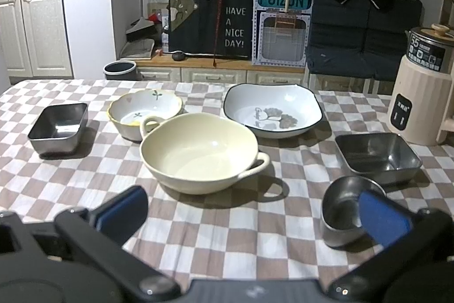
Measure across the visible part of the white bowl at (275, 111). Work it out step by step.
Physical span ≈ 20.0 cm
Opposite edges: (223, 110), (321, 112)
Span in pixels = √((321 − 223)² + (112 − 110)²) = 98 px
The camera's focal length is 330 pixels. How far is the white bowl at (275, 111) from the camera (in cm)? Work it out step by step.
Distance from the camera = focal length × physical span / span in pixels = 330 × 20.0 / 98 = 67.3 cm
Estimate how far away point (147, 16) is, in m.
2.590
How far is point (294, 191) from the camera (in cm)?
47.4
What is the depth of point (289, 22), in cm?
213.1
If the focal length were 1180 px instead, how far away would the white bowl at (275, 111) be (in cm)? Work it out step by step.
Distance from the camera = focal length × physical span / span in pixels = 1180 × 20.0 / 98 = 240.8 cm
